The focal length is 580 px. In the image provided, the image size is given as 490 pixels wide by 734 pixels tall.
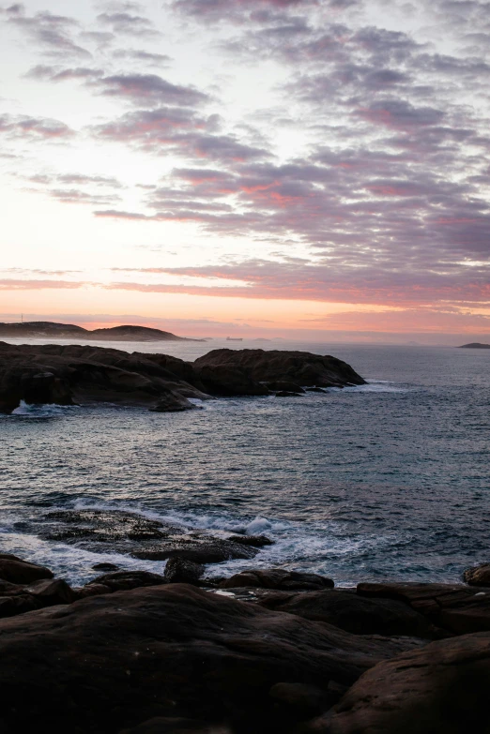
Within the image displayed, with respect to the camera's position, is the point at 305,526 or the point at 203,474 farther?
the point at 203,474

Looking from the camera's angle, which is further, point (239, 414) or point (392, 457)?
point (239, 414)

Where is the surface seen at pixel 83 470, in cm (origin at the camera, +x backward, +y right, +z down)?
(-3647, -1013, 646)

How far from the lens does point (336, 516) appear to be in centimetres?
2827

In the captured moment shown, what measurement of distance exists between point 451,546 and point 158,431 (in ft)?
104

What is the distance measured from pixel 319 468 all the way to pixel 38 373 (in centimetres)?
3660

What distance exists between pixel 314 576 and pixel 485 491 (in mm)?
19187

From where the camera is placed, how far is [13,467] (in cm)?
3656

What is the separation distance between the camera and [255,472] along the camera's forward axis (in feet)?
122

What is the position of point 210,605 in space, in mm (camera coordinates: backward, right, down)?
(-10883, -640, 4451)

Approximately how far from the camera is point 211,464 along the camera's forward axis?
3975 cm

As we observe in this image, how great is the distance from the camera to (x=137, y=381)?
68.4m

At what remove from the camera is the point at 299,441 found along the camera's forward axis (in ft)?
160

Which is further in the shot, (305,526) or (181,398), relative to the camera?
(181,398)

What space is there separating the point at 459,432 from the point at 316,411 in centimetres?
1759

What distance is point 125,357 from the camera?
76.4 m

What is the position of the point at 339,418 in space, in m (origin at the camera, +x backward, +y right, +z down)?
(-63.34, 10.25, 5.61)

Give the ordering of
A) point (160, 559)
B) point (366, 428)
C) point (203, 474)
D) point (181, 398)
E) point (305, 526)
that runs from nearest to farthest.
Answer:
point (160, 559)
point (305, 526)
point (203, 474)
point (366, 428)
point (181, 398)

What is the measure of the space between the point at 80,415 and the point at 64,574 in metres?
40.2

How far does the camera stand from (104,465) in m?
38.1

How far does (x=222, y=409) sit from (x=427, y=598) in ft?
178

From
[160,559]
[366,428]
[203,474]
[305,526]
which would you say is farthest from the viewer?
[366,428]

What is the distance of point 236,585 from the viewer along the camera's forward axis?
17.7 m
